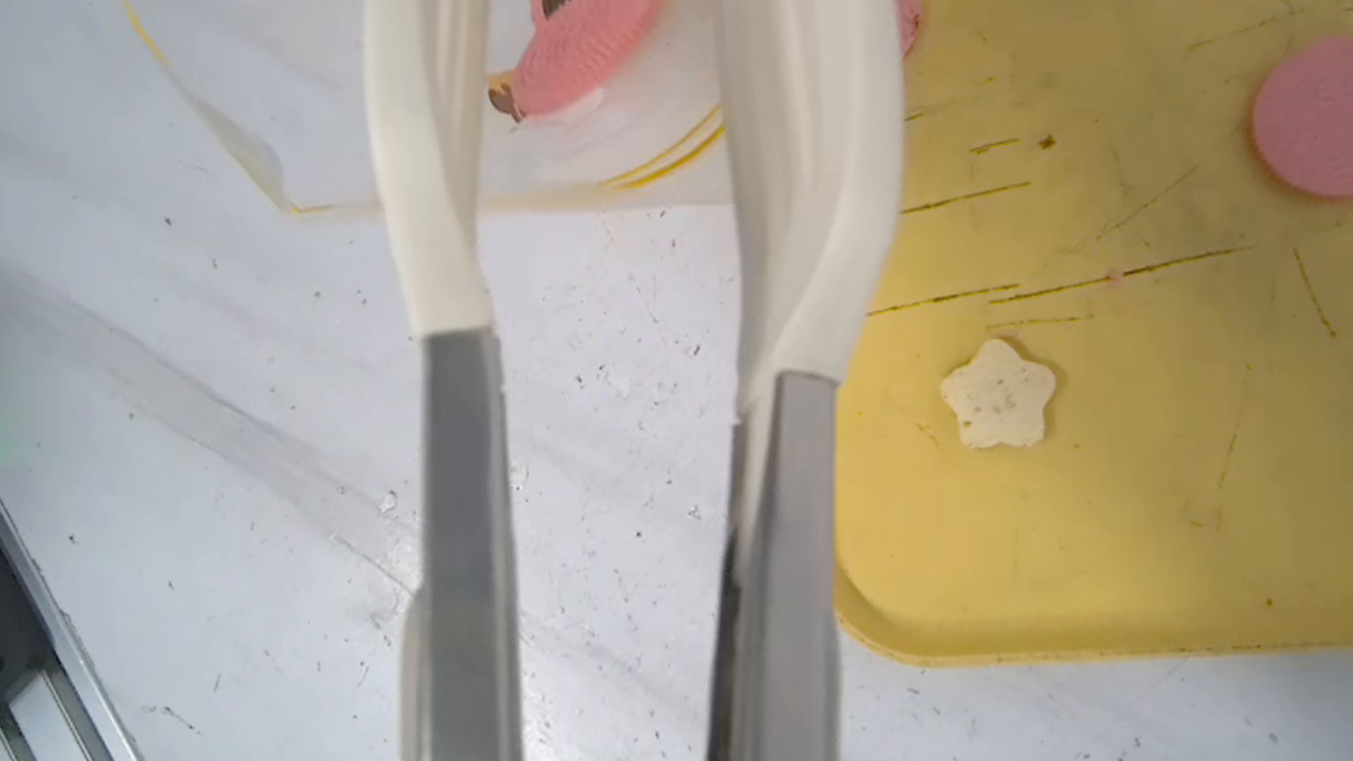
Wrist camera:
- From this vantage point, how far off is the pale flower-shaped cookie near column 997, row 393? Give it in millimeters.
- I'd say 254mm.
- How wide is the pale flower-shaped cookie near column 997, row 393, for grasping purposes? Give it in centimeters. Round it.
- 3cm or so.
